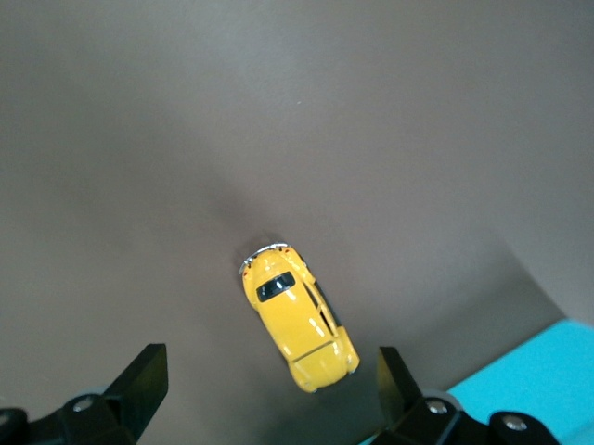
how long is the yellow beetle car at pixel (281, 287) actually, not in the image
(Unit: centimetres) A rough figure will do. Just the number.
11

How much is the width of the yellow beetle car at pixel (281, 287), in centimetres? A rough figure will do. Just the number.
4

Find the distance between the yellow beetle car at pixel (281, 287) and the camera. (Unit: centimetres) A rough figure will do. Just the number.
23

